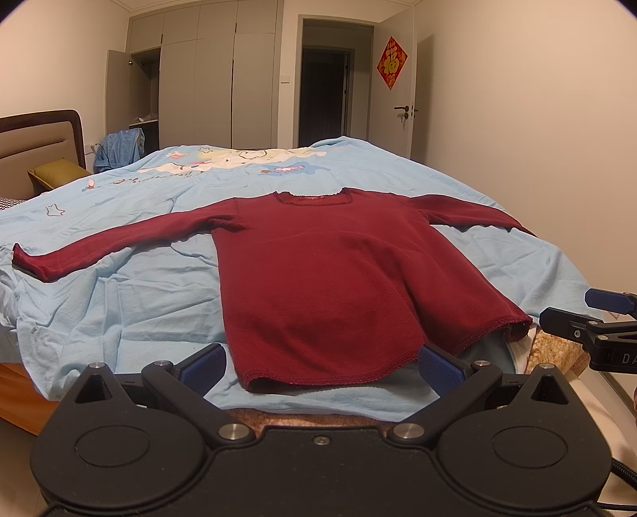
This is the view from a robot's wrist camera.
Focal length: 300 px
[INFO] distance the spot at [244, 133] to the spot at [306, 78] (centimeters): 201
[INFO] distance the spot at [319, 94] to the spot at [335, 107] (centimeters): 34
[INFO] distance the spot at [251, 28] to the spot at [255, 247] (centimeters): 324
